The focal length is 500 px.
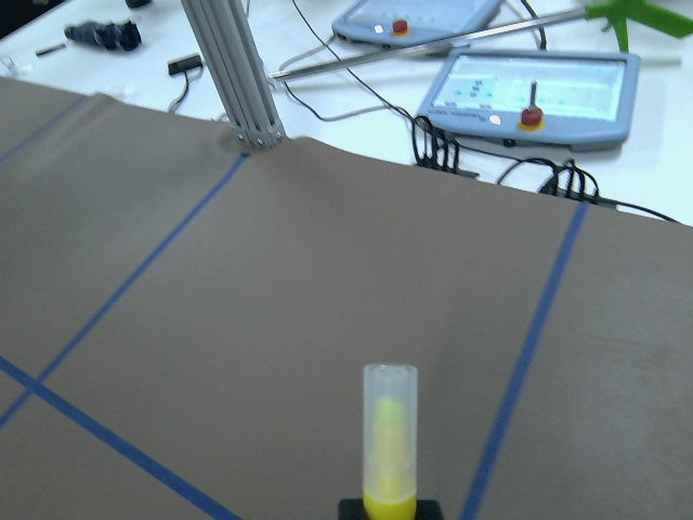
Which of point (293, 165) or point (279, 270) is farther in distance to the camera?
point (293, 165)

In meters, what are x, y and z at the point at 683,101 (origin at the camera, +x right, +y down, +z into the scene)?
(0.493, -0.230, 0.728)

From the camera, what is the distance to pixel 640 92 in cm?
75.3

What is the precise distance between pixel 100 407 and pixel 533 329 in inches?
15.08

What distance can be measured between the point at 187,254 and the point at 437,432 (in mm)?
331

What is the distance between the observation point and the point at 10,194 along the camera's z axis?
0.696 meters

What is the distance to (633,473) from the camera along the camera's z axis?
1.098ft

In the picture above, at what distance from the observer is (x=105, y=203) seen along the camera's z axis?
642 millimetres

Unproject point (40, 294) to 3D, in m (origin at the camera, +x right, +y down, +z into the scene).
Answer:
(-0.340, 0.040, 0.553)

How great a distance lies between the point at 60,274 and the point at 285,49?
709 mm

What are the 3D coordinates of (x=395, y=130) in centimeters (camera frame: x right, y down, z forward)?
(7.9, -20.7, 80.9)

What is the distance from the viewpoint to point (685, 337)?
39.0 cm

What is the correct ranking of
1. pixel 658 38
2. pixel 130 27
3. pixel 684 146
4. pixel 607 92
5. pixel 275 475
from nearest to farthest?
pixel 275 475 → pixel 684 146 → pixel 607 92 → pixel 658 38 → pixel 130 27

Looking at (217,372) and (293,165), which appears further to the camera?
(293,165)

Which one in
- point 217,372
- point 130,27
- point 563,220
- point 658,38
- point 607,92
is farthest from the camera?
point 130,27

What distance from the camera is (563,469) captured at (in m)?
0.344

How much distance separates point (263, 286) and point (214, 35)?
11.28 inches

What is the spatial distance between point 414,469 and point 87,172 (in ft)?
2.272

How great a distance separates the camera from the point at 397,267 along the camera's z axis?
0.487 m

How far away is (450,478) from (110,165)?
1.980ft

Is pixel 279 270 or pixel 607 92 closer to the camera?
pixel 279 270

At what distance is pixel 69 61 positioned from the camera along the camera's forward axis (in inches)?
48.49

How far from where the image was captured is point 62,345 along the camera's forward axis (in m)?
0.498
